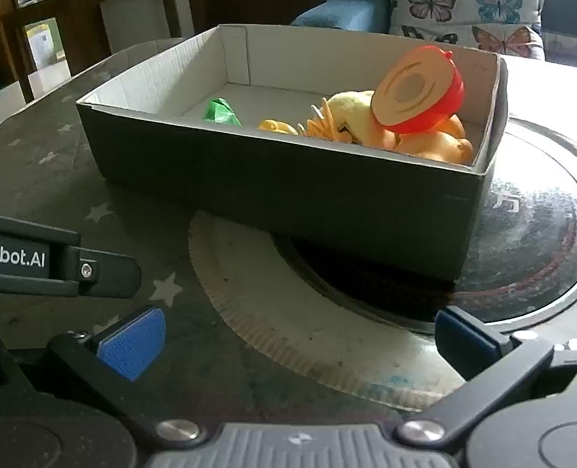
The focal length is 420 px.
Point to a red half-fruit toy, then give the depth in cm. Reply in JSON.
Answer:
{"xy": [417, 91], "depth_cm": 21.3}

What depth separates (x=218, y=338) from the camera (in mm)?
195

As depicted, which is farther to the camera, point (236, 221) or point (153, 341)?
point (236, 221)

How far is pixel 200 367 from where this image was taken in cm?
18.3

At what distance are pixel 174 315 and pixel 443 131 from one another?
17.9 centimetres

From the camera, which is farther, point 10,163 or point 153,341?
point 10,163

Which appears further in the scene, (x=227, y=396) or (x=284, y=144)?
(x=284, y=144)

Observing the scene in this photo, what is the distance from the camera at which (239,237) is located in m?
0.249

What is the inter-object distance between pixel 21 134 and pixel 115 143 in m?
0.278

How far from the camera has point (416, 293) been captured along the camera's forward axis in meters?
0.206

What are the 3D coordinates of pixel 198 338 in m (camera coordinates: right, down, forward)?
(-0.044, 0.051, 0.195)

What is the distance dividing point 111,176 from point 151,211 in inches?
2.28

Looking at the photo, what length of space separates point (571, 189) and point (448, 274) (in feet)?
0.468

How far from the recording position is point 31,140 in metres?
0.411

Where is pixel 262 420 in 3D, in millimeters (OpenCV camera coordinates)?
(-11, 78, 161)

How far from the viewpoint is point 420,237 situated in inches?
7.73

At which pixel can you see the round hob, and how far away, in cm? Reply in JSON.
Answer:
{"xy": [552, 246], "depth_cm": 21.6}

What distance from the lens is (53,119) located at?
0.450 m

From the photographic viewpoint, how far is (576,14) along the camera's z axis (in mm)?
1228
